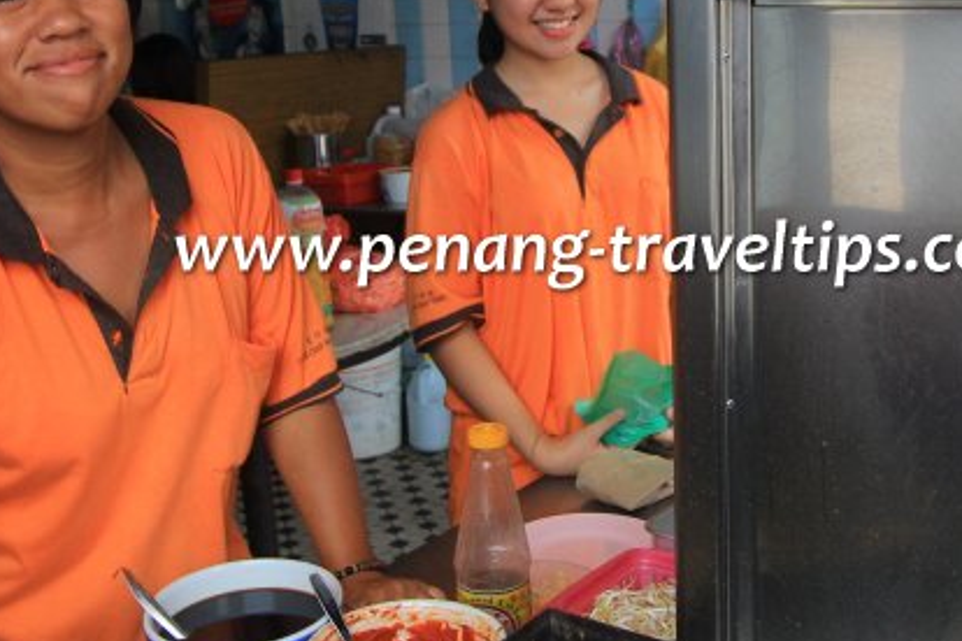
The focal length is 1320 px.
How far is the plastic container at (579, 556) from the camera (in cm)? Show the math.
Edge pixels: (532, 588), (646, 521)
Actual size ≈ 17.7 cm
Size in the image = √((646 - 532)² + (588 - 521)²) = 132 px
Depth = focal length · actual size / size in the image = 1320 · 17.7 / 132 = 177.0 cm
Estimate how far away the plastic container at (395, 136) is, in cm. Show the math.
Edge pixels: (392, 107), (392, 166)
Actual size ≈ 23.6 cm
Size in the image = 166 - 107 = 59 px
Depth = focal length · actual size / size in the image = 1320 · 23.6 / 59 = 528.0 cm
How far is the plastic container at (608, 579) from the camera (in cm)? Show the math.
Edge pixels: (546, 607), (675, 555)
Actual size ≈ 16.3 cm
Size in the image = √((675 - 546)² + (607 - 555)²) = 139 px
Depth = focal length · actual size / size in the image = 1320 · 16.3 / 139 = 154.8 cm
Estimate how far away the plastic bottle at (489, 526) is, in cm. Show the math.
Edge pixels: (497, 423), (510, 630)
Actual size ≈ 24.6 cm
Size in the image = √((510 - 497)² + (630 - 423)²) = 207 px
Depth = focal length · actual size / size in the image = 1320 · 24.6 / 207 = 156.9 cm
